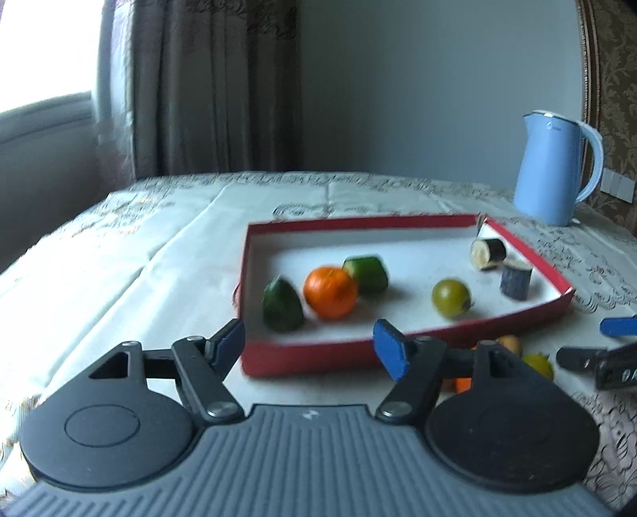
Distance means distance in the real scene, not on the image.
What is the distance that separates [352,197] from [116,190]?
64.0 cm

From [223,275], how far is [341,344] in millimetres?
163

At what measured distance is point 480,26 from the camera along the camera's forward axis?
2.487 feet

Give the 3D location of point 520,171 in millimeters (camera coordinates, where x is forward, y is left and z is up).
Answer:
(510, -457, 177)

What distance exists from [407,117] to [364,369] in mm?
1155

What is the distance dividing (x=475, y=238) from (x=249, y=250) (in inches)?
11.86

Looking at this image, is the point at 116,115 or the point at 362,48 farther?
the point at 362,48

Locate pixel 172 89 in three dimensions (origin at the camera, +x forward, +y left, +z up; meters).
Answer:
(0.652, 0.376, 0.443)

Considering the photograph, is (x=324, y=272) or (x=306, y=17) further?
(x=306, y=17)

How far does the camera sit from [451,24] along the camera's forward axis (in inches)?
32.18

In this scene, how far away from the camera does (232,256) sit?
32.6 cm

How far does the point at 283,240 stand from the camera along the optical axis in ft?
1.091

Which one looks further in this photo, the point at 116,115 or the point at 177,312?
the point at 116,115

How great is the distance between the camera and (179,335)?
211 millimetres

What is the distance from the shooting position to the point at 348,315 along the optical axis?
0.779 feet

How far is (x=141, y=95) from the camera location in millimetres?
603

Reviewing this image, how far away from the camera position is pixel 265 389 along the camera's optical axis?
174 mm

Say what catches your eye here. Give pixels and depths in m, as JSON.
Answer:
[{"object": "red box", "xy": [405, 221], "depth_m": 0.353}, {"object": "orange", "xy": [330, 292], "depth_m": 0.219}]
